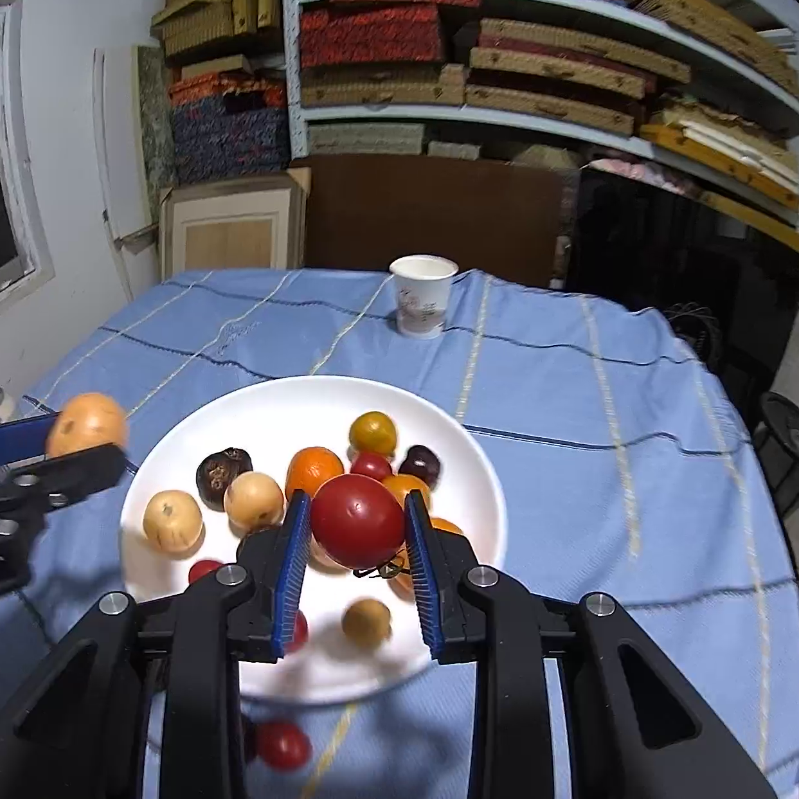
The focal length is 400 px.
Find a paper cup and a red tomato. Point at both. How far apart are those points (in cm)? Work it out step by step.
Paper cup: pixel (421, 278), depth ~ 40.3 cm
Red tomato: pixel (361, 527), depth ~ 10.9 cm
Offset in the image plane ~ 18.0 cm
Depth offset = 40.3 - 10.9 = 29.4 cm
Total distance = sqrt(offset in the image plane**2 + depth offset**2) = sqrt(18.0**2 + 29.4**2) = 34.5 cm
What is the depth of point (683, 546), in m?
0.217
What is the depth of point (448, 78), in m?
0.864
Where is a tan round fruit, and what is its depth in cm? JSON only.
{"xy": [171, 521], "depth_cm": 22.4}
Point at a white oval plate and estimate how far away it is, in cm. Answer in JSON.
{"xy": [272, 420], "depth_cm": 33.1}
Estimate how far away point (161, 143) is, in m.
1.233
